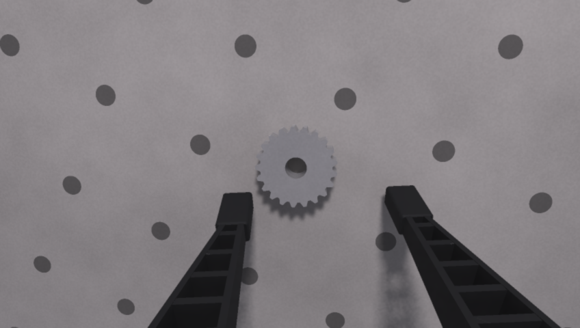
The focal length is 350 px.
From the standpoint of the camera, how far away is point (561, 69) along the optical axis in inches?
4.24

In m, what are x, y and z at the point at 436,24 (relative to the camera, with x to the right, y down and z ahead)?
(0.045, -0.043, 0.108)

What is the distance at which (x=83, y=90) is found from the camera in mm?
122

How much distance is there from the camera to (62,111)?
0.409ft

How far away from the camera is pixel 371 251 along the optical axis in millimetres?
126

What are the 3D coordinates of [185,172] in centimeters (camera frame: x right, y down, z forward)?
(-3.7, 0.3, 12.5)

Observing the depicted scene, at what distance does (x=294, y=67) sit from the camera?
4.51 inches

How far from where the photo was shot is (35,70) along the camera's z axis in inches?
4.81

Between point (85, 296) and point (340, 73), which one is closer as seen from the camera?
point (340, 73)

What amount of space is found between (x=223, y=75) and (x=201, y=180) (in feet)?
0.125

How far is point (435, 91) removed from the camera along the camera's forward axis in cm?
11.2

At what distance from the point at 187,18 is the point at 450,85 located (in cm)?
8.8

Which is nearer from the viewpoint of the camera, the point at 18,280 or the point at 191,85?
the point at 191,85

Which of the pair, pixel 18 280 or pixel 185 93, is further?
pixel 18 280

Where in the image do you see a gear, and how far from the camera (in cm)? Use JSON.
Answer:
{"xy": [289, 180], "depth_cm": 11.4}

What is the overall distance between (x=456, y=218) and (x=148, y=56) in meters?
0.119

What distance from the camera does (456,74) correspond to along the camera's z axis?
111mm

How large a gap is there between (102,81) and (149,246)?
2.45 inches
